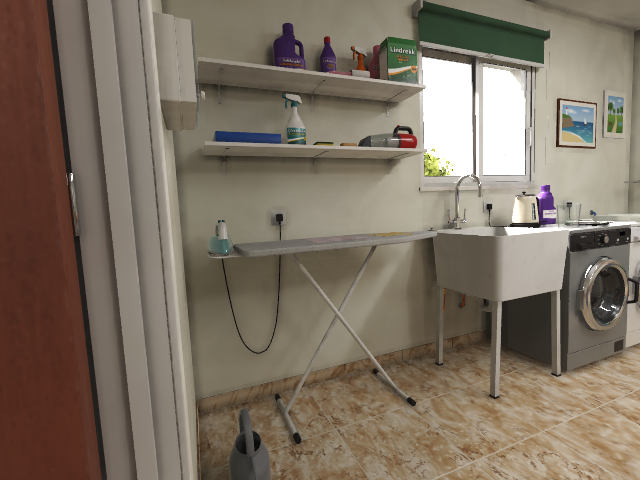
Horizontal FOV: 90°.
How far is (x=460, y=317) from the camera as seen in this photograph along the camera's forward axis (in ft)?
7.643

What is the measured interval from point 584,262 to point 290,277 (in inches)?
67.92

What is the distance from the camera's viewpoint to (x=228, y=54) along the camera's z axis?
1.626 metres

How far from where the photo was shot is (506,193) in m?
2.422

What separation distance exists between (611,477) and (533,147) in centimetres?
215.8

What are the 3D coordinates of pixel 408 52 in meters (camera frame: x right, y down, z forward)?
(0.486, -1.029, 1.761)

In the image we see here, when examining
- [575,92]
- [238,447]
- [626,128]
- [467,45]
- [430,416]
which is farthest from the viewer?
[626,128]

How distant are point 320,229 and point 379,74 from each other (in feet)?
3.078

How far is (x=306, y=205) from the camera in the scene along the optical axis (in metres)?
1.834

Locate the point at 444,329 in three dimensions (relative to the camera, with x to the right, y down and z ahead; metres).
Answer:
(0.884, 0.636, 2.280)

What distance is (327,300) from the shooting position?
1599mm

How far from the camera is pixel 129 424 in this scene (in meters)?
0.515

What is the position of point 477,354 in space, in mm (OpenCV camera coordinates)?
(1076, 783, 2194)

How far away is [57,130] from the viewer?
17.39 inches

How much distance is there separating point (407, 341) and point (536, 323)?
813mm

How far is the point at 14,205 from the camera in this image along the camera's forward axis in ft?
1.353

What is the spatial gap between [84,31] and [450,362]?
2.306 metres

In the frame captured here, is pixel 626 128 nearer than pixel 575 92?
No

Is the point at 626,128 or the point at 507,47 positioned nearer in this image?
the point at 507,47

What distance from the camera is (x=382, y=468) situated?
1270mm

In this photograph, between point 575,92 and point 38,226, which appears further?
point 575,92

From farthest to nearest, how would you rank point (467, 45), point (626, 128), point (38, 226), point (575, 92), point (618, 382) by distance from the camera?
point (626, 128)
point (575, 92)
point (467, 45)
point (618, 382)
point (38, 226)

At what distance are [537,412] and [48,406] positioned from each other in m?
1.919
